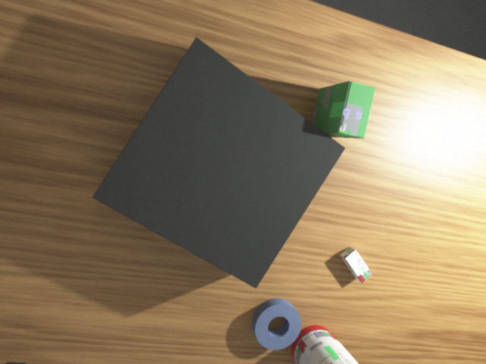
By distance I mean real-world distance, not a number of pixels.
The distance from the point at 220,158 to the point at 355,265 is 27 centimetres.
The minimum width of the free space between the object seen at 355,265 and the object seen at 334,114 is 17 centimetres.
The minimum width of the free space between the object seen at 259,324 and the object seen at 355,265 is 10 centimetres.
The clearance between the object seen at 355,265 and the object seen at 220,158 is 12 centimetres.
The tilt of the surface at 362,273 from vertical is 89 deg.
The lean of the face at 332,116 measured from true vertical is 0 deg.
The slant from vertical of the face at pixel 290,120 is 90 deg.
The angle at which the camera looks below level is 74 deg.
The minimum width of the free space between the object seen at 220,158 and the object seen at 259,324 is 6 centimetres.
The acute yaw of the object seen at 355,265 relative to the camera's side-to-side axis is 54 deg.
